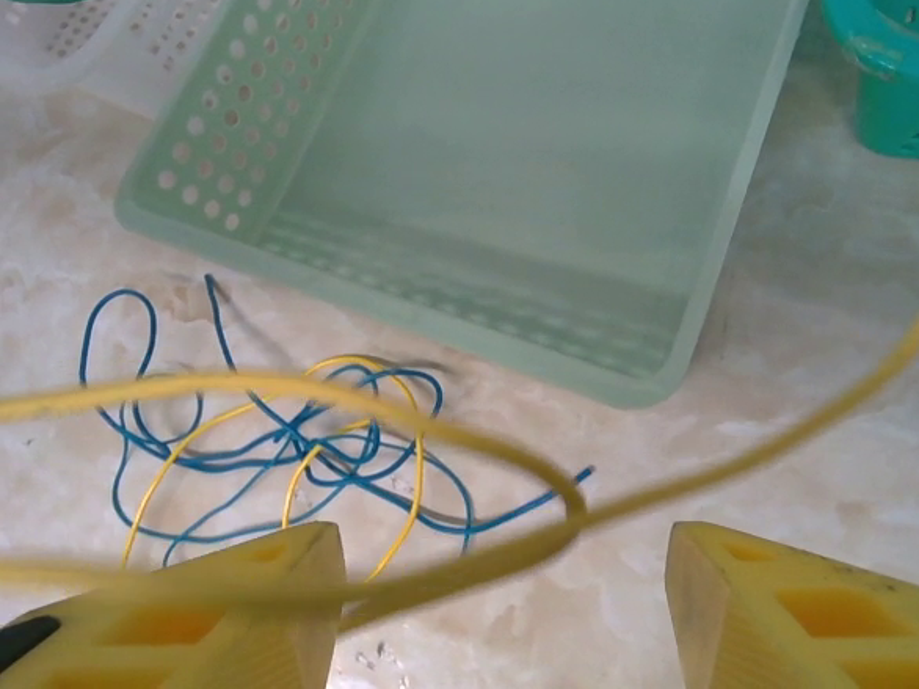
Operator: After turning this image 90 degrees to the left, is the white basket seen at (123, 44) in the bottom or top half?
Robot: bottom
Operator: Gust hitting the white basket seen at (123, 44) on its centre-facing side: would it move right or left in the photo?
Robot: left
